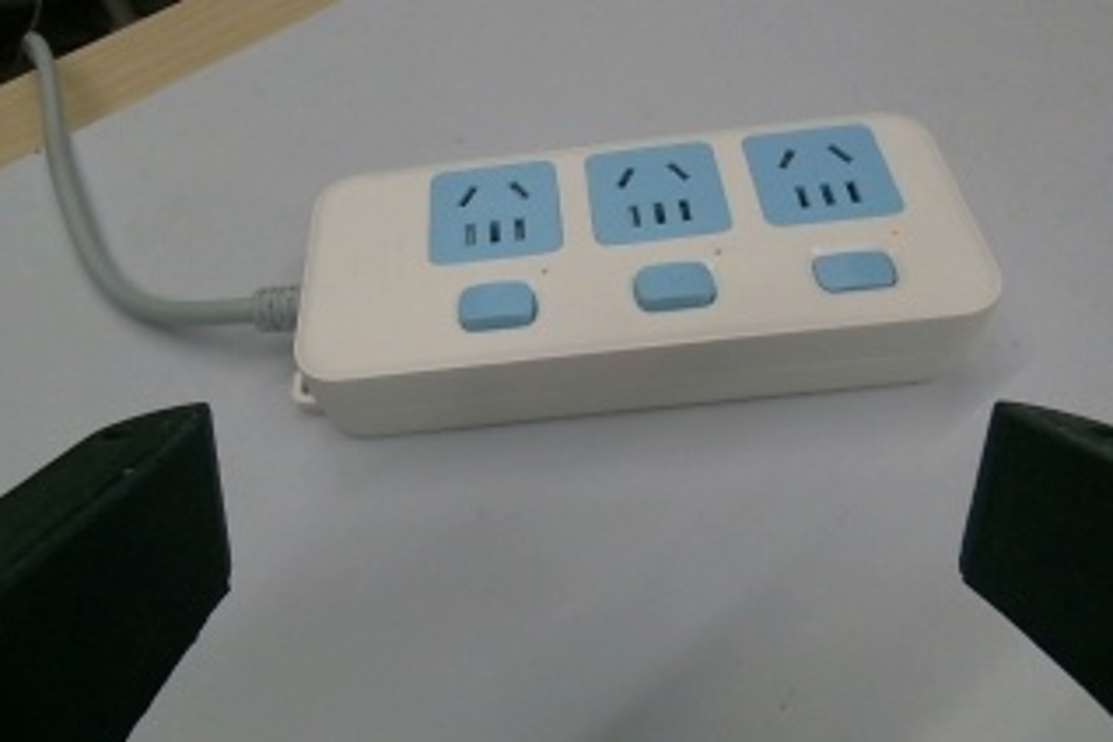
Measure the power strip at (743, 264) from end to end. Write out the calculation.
Real size ≈ 16.6 cm
Endpoints: (304, 313), (982, 238)
Size in pixels = √((982 - 304)² + (313 - 238)²) = 682 px
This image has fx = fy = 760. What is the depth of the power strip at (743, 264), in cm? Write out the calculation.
Depth = focal length × real size / size in pixels = 760 × 16.6 / 682 = 18.5 cm
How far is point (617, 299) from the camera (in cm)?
18.1
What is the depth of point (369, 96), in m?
0.28
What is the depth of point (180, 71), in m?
0.33
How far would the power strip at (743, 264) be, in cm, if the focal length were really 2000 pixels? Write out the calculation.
Depth = focal length × real size / size in pixels = 2000 × 16.6 / 682 = 48.7 cm
